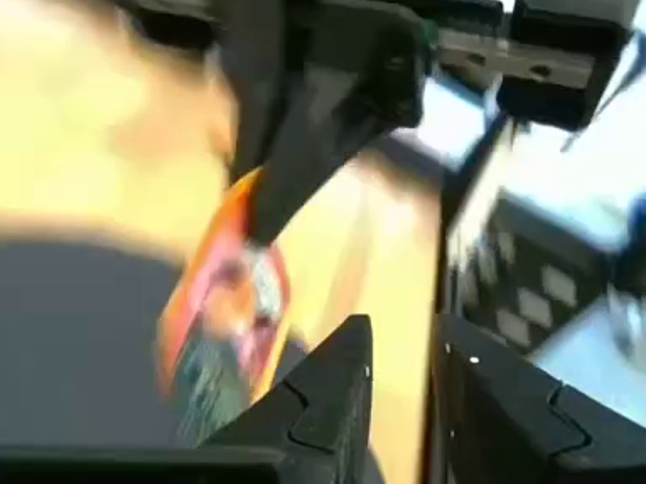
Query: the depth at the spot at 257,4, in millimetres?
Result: 186 mm
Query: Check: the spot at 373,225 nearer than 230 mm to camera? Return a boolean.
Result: false
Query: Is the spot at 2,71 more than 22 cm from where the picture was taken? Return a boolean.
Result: true
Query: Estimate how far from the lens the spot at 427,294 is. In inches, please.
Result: 20.4 in
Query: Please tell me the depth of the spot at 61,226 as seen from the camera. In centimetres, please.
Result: 38.2 cm
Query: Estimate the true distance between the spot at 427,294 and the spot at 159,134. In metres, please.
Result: 0.292 m
